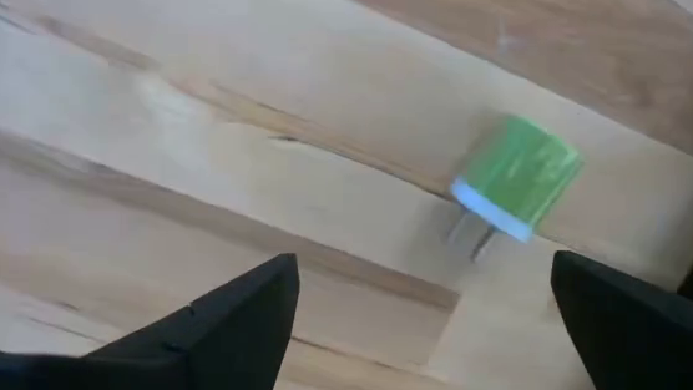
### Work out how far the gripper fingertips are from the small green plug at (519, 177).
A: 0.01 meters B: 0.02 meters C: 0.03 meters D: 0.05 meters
D: 0.05 meters

